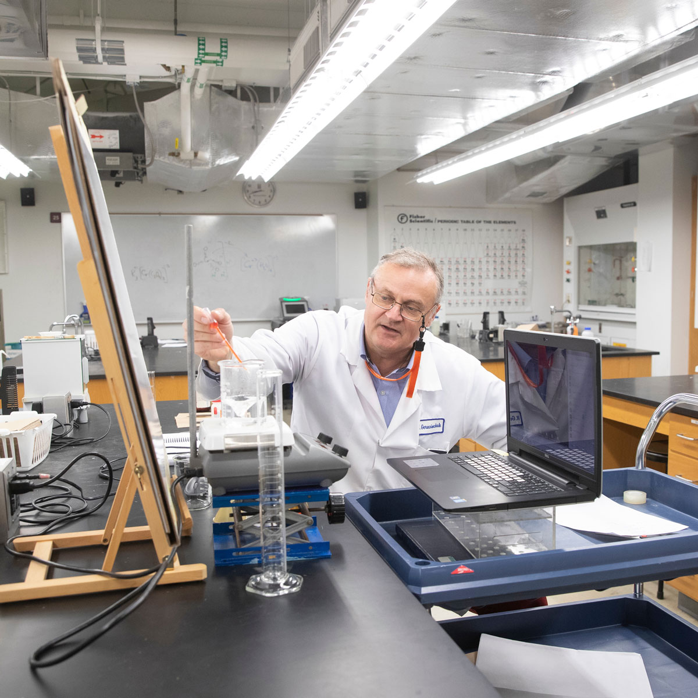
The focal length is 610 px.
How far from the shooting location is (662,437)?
11.1 feet

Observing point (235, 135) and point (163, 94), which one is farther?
point (163, 94)

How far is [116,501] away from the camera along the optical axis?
1044 millimetres

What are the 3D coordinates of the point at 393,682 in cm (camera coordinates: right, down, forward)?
(5, 38, 71)

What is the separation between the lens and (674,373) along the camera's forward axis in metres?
5.50

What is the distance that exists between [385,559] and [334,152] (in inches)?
170

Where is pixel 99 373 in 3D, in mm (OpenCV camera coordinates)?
(-1473, 146, 3627)

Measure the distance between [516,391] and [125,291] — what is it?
32.3 inches

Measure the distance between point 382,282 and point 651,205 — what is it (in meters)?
4.65

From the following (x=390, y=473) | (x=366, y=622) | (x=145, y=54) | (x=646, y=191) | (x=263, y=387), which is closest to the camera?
(x=366, y=622)

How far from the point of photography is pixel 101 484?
1.49 m

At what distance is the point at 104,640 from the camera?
31.2 inches

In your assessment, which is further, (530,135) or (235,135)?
(235,135)

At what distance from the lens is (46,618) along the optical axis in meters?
0.85

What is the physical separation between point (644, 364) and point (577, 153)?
2047 mm

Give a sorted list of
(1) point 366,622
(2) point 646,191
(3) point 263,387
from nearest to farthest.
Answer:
(1) point 366,622, (3) point 263,387, (2) point 646,191

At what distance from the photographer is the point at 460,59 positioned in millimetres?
2789

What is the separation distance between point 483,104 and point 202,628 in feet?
11.2

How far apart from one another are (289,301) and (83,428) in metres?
4.40

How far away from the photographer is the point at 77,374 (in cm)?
247

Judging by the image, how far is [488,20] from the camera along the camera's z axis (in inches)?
92.5

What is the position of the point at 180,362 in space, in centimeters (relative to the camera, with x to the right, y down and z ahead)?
(-116, 9, 423)

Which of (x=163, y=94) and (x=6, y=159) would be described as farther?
(x=163, y=94)
